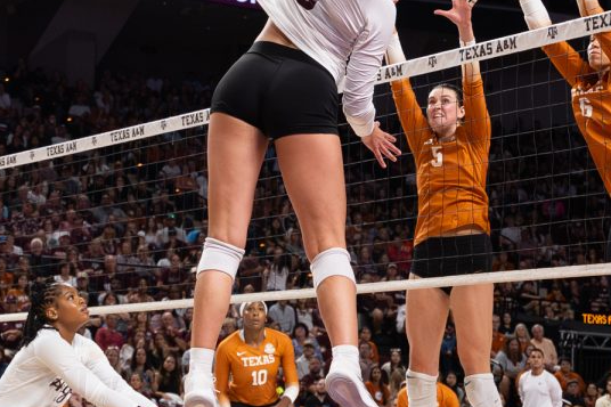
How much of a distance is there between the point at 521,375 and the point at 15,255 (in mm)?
6989

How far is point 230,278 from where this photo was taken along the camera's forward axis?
494 cm

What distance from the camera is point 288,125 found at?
15.7ft

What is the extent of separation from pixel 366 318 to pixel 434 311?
1031cm

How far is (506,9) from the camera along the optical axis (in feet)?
86.4

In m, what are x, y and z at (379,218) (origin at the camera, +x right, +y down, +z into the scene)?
(1.25, 0.25, 22.12)

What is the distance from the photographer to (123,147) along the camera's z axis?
22267mm

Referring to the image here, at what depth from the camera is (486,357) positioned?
9082 mm

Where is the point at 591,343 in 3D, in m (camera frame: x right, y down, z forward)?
(4.43, 2.17, 20.07)

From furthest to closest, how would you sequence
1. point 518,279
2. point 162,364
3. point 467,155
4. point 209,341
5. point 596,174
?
point 596,174 → point 162,364 → point 467,155 → point 518,279 → point 209,341

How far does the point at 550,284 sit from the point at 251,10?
895cm

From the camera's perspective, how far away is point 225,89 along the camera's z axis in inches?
191

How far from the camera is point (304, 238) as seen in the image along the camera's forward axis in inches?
197

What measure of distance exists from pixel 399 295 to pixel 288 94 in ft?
52.4

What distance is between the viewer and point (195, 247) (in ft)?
57.4

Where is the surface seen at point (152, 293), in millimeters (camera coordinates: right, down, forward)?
(-2046, 1200, 17611)

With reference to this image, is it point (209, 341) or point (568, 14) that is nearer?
point (209, 341)

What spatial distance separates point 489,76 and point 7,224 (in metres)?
9.15

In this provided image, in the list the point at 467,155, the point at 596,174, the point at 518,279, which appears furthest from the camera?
the point at 596,174

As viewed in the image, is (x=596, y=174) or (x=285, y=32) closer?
(x=285, y=32)

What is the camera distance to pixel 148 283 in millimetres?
17559

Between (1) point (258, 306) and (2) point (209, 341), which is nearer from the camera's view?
(2) point (209, 341)

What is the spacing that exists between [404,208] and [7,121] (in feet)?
23.9
